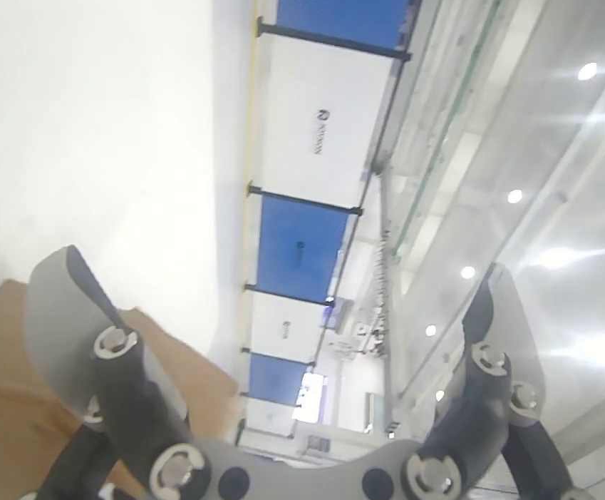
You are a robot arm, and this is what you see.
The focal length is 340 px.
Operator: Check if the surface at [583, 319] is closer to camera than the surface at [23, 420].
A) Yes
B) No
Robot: B
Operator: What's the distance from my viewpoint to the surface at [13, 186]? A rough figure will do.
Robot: 0.2 m
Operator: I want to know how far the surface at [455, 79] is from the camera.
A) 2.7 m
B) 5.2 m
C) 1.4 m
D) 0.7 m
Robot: B
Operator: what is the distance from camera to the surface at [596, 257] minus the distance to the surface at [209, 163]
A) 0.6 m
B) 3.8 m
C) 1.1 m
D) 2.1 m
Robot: B
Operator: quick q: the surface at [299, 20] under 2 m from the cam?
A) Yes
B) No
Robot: B
